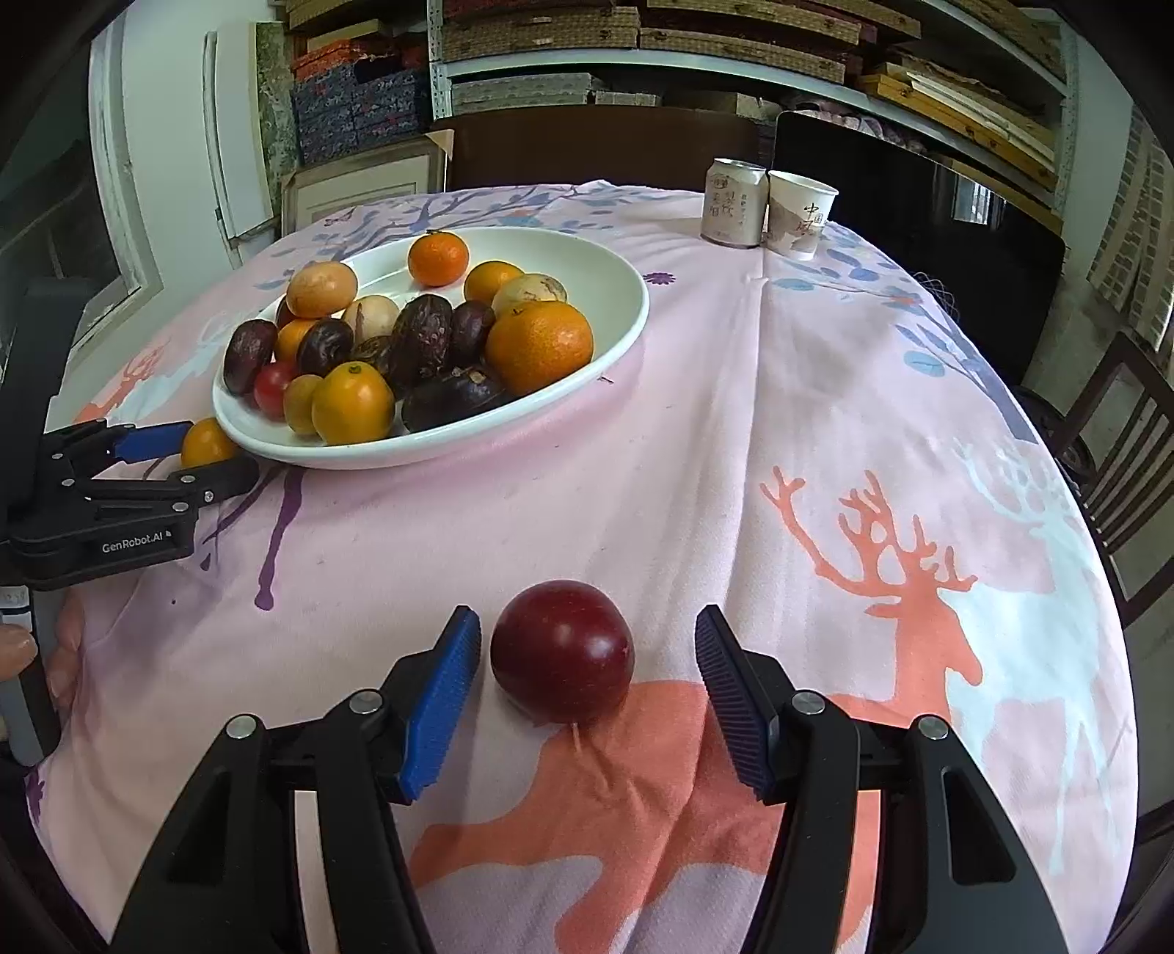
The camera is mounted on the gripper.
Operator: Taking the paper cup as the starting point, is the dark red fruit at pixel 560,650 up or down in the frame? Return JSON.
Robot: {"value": "down"}
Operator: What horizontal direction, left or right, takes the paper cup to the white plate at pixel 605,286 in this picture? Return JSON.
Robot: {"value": "left"}
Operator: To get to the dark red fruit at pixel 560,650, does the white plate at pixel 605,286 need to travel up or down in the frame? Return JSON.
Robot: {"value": "down"}
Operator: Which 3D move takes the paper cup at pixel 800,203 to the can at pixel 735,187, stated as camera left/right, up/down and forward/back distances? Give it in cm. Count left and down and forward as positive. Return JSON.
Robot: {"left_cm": 6.0, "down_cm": -1.8, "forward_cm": 1.5}
